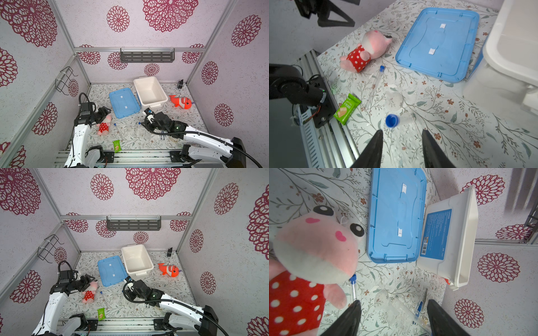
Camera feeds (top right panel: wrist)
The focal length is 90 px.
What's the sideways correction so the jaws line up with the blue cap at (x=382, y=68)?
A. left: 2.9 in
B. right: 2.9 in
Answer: A
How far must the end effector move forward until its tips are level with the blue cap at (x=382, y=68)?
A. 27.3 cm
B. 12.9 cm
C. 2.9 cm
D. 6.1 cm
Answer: A
